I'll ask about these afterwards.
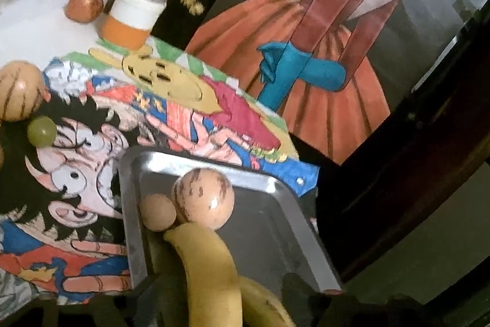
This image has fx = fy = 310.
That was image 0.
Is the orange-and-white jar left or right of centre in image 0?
left

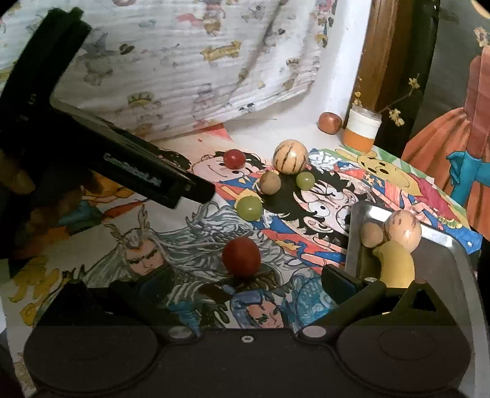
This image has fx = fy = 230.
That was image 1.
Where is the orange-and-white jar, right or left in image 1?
right

